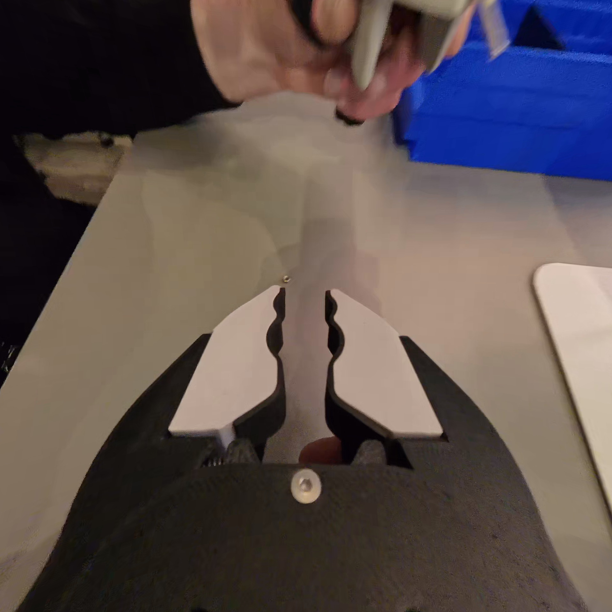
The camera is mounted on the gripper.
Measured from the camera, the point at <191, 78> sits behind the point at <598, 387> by 4.3 cm.
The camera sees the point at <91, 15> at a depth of 20.4 cm.
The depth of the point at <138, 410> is 6.8 cm.
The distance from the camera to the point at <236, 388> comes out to 7.4 cm.
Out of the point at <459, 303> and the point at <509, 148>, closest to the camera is the point at <459, 303>.
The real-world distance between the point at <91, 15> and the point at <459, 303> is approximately 37.5 cm.
